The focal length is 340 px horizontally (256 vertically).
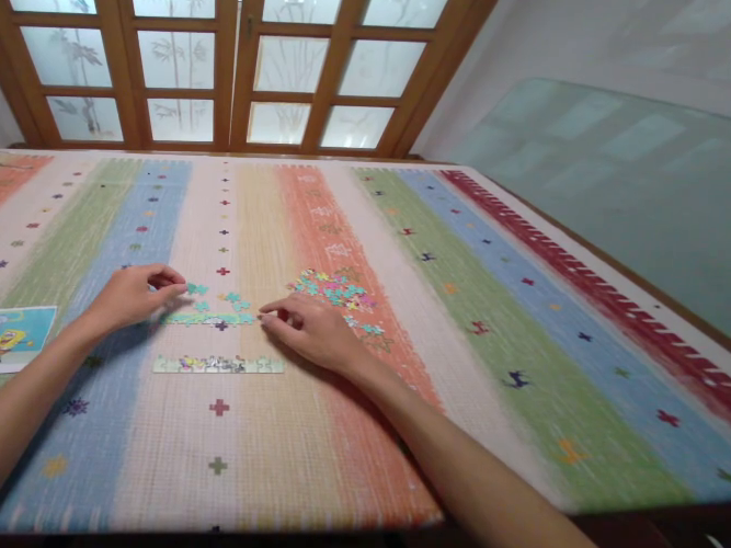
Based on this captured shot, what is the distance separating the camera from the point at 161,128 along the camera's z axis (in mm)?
1750

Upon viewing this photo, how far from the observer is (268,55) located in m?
1.63

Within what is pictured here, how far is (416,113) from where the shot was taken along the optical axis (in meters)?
2.25

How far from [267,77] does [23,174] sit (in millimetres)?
1742

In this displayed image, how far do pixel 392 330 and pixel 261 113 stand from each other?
206.1cm

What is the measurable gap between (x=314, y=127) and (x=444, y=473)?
2292mm

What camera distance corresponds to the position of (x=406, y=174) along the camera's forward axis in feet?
3.06

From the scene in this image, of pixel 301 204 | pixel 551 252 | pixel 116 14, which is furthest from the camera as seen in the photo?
pixel 116 14

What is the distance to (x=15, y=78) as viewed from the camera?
1149 mm

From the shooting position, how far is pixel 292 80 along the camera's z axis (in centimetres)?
184.2

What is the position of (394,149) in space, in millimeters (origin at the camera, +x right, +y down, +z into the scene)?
(207, -1117, 2447)

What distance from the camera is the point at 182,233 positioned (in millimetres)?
532

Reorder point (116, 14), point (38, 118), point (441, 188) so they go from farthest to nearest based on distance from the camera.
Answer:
point (38, 118) > point (116, 14) > point (441, 188)

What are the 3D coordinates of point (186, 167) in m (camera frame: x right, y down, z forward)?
(-0.400, -0.333, 0.705)

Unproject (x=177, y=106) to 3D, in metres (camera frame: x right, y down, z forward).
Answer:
(-1.041, -1.332, 1.672)

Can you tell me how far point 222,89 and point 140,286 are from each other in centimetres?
205.5

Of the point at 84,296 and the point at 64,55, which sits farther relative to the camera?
the point at 64,55

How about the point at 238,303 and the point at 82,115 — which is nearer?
the point at 238,303

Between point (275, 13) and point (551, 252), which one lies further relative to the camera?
point (275, 13)

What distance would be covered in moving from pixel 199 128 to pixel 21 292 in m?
2.07

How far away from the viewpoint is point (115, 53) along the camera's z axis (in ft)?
4.19

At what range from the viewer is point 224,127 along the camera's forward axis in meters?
1.95

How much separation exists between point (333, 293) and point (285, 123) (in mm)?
2077
